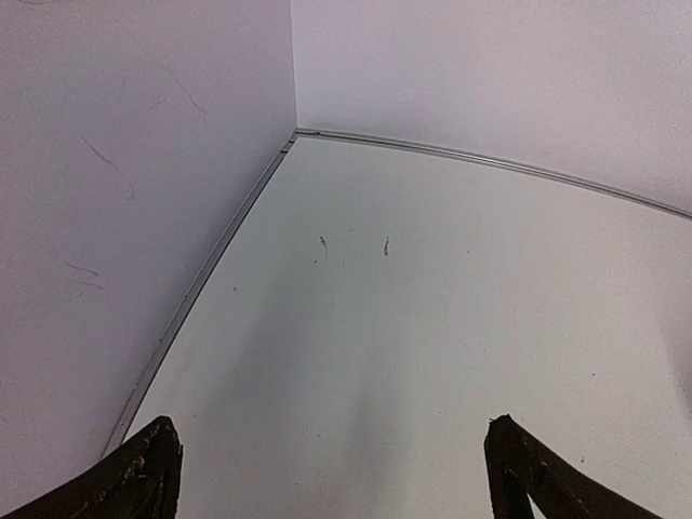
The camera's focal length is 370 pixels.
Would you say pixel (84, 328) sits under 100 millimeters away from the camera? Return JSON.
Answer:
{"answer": false}
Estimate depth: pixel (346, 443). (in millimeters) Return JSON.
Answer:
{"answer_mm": 231}
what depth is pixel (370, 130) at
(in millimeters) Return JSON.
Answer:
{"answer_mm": 539}
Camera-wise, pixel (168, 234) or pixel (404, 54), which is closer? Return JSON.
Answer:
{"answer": "pixel (168, 234)"}
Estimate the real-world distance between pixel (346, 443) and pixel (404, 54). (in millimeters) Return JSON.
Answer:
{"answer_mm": 460}
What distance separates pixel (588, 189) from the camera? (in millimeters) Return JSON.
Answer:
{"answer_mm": 446}
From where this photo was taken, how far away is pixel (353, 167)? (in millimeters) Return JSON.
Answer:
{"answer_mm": 462}
